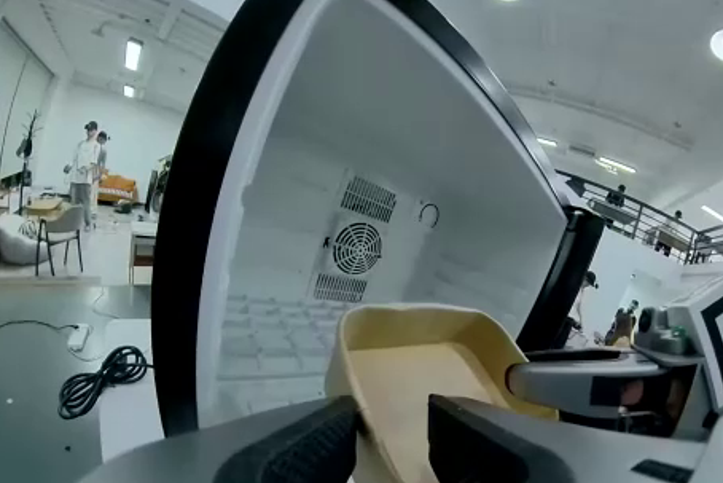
Taking depth into account, the fan grille at pixel [359, 244] and the tan container at pixel [397, 354] are 9 inches apart.
From the lens, the fan grille at pixel [359, 244] is about 14 inches away.
The distance between the lens and the tan container at pixel [397, 354] is 6 inches.
In reality, the fan grille at pixel [359, 244] is 3 inches wide.
